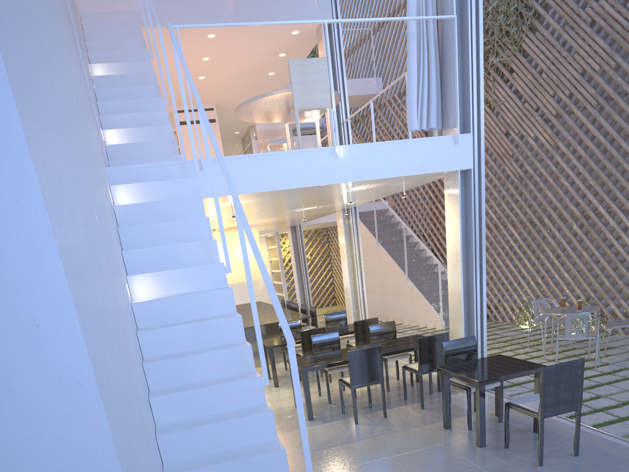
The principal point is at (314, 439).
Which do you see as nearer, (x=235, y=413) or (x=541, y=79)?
(x=235, y=413)

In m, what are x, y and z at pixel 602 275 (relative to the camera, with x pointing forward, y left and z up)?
(4.01, -2.28, 1.30)

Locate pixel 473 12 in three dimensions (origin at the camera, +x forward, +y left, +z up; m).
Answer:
(2.45, -0.77, 2.07)

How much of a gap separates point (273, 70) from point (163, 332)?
14.3 feet

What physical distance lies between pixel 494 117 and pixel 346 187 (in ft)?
9.28

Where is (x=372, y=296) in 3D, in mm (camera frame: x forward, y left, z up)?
(6311, -725, 1782)

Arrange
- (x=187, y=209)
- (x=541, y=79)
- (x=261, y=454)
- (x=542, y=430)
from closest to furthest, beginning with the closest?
(x=261, y=454)
(x=542, y=430)
(x=187, y=209)
(x=541, y=79)

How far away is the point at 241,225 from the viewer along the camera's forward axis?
1527 mm

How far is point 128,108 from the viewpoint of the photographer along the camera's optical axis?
285 centimetres

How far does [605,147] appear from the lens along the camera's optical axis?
3722mm

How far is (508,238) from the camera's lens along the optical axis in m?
4.78

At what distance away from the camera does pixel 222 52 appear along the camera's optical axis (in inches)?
166

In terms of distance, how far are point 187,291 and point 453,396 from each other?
177 cm

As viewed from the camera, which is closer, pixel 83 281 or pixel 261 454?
pixel 83 281

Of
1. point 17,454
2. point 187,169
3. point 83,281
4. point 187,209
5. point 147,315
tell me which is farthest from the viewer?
point 187,169

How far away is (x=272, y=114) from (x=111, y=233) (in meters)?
1.89

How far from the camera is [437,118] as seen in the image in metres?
2.69

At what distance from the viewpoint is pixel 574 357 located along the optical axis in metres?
3.53

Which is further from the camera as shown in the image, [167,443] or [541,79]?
[541,79]

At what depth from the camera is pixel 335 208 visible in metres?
4.12

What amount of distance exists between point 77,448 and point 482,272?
2.70m

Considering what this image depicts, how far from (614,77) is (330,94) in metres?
2.25

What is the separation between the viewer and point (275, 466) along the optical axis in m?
1.54
